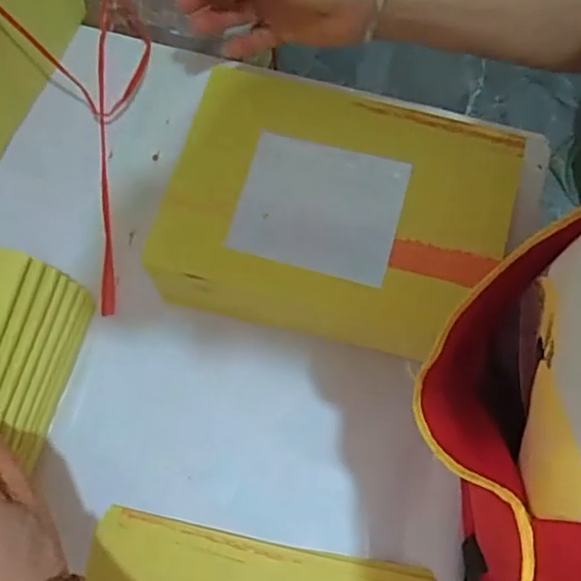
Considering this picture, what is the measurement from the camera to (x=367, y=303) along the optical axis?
40.5cm

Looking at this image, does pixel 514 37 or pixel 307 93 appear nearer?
pixel 514 37

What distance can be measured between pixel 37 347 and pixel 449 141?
12.22 inches

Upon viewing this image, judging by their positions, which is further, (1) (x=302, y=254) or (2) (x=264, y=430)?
(2) (x=264, y=430)

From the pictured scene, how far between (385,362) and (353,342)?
2.9 cm

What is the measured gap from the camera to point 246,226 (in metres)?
0.408

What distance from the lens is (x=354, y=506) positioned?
439 millimetres

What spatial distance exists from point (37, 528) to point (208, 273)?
0.177m

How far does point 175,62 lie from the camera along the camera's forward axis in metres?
0.527

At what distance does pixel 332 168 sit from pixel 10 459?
26.5 centimetres

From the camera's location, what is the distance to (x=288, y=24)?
41.4 centimetres

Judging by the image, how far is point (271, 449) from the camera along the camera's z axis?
45.2 cm

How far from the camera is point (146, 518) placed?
43.6 centimetres

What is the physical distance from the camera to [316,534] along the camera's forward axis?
43.2 centimetres

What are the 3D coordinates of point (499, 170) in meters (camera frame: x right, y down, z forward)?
(0.142, -0.082, 0.426)

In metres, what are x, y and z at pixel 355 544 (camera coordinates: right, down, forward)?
(0.045, 0.174, 0.429)

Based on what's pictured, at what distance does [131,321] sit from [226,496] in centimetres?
14.6

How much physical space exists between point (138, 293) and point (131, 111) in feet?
0.504

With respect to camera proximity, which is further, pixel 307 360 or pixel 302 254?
pixel 307 360

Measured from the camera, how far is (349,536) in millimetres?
431

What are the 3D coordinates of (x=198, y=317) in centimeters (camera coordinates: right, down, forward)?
(-6.9, 2.0, 47.1)
